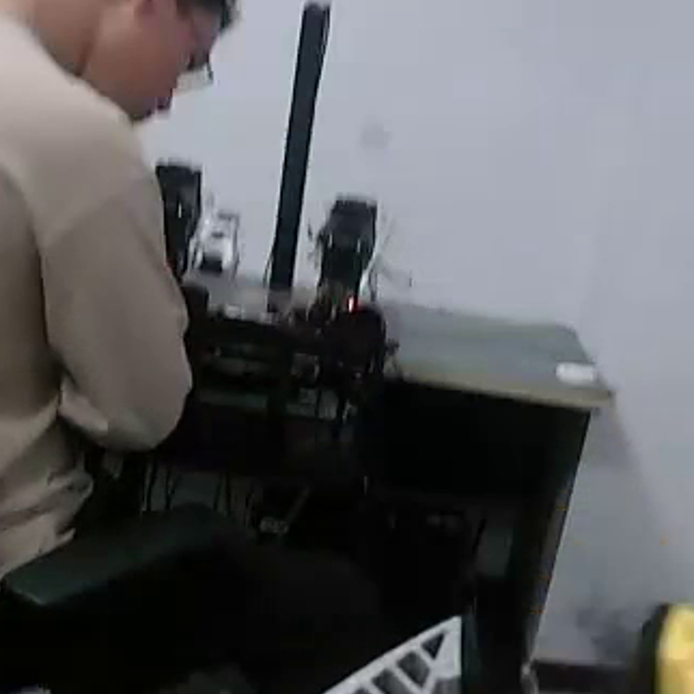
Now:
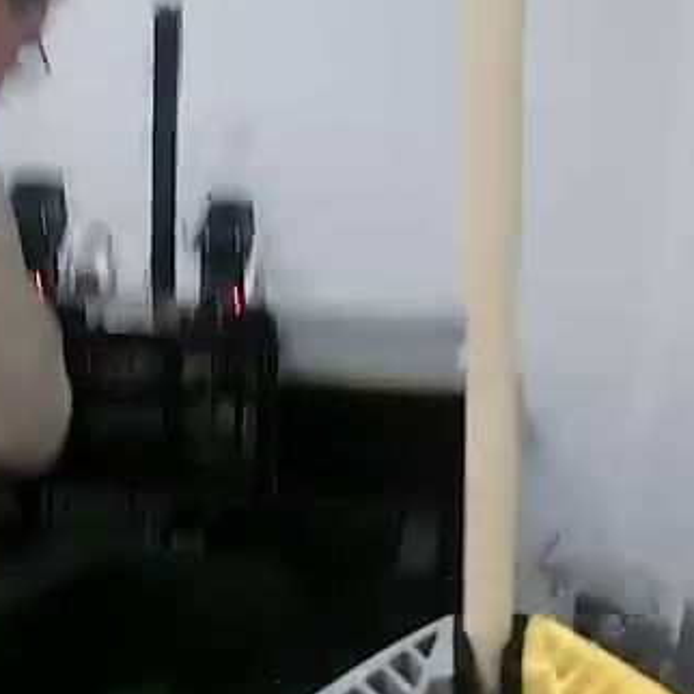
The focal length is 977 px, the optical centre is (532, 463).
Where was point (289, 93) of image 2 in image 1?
[423, 95]
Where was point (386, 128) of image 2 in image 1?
[513, 137]
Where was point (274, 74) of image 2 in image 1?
[411, 75]
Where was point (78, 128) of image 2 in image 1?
[220, 112]
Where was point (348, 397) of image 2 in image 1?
[446, 402]
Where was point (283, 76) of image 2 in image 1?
[419, 78]
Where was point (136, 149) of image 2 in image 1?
[272, 138]
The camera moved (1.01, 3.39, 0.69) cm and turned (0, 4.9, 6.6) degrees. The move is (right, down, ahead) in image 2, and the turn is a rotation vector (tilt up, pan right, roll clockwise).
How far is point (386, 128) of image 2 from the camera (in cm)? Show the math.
In image 1: (513, 137)
Lens distortion: small
Corrected for the turn = (513, 137) rotated by (0, -4.9, -6.6) degrees = (392, 144)
Disparity in y = 144 - 128 = 16 px
Pixels from centre = 144 - 463 = -319 px
Depth = (focal length * move down - pixels from centre * move ahead) / disparity = (977 * 3.39 - (-319) * 0.69) / 16 = (3312.03 - (-220.11)) / 16 = 3532.14 / 16 = 220.8 cm
